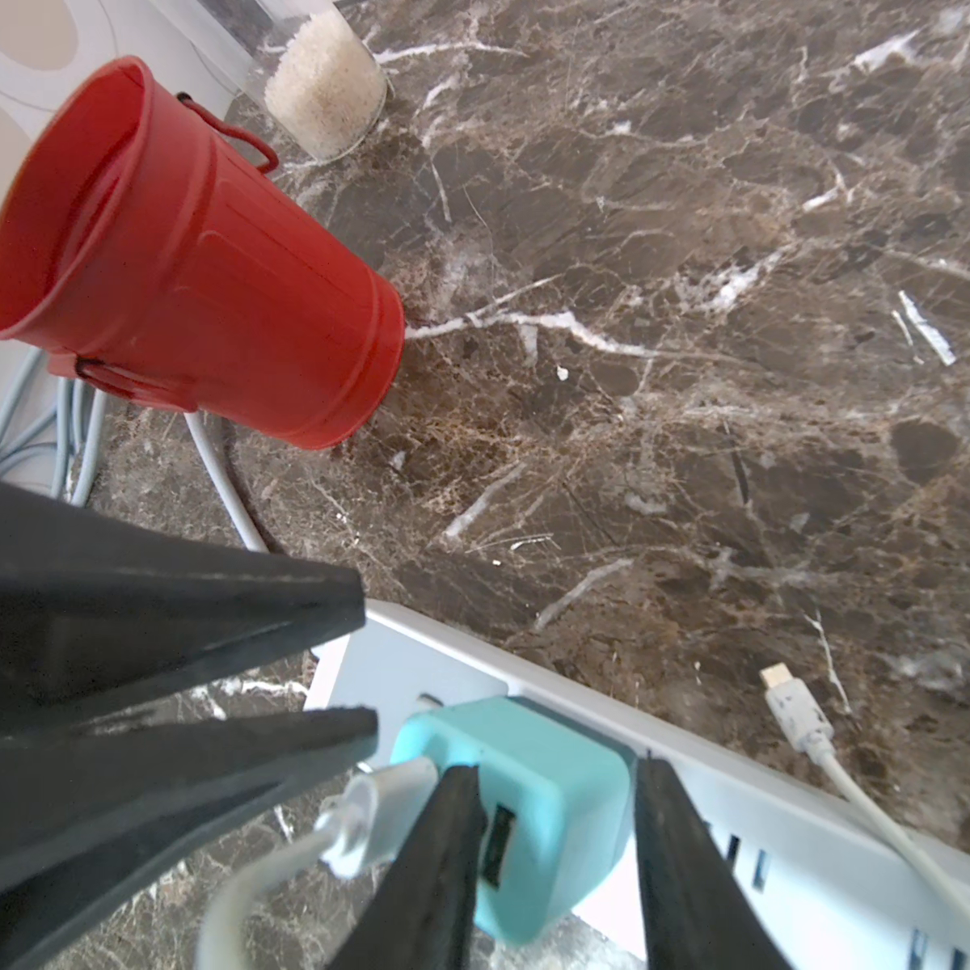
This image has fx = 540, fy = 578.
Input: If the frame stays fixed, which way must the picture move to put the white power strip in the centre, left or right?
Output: Left
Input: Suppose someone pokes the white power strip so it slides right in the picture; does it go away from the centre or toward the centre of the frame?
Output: Away from the centre
